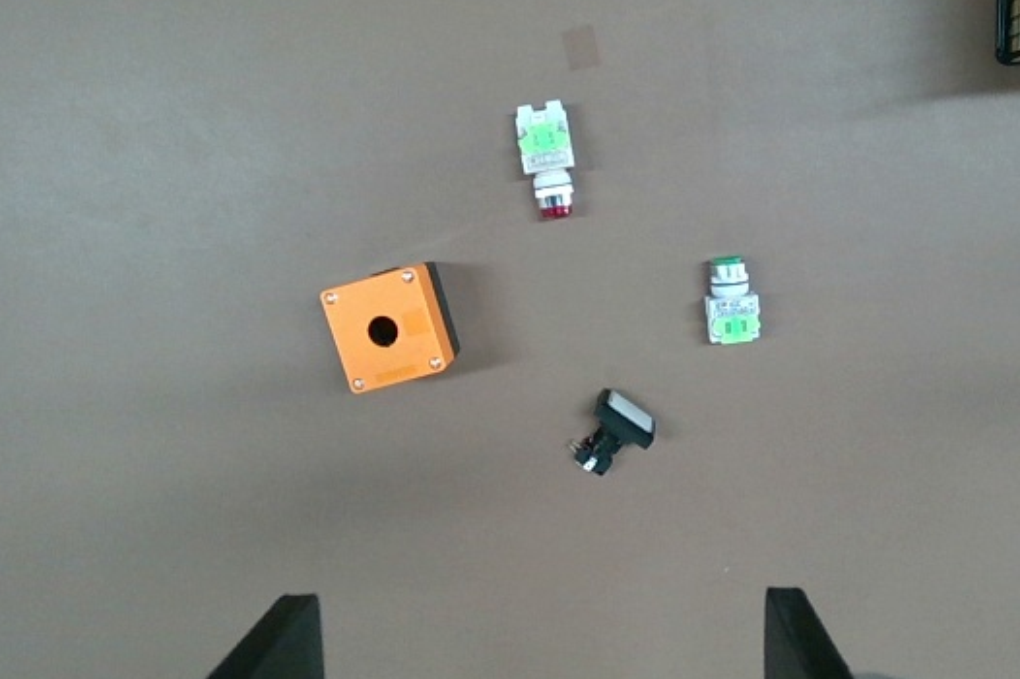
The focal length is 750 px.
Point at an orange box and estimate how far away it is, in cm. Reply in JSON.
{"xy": [388, 321], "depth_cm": 53.9}
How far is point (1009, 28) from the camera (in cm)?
55.0
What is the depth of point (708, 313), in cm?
56.7
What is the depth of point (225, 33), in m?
0.56
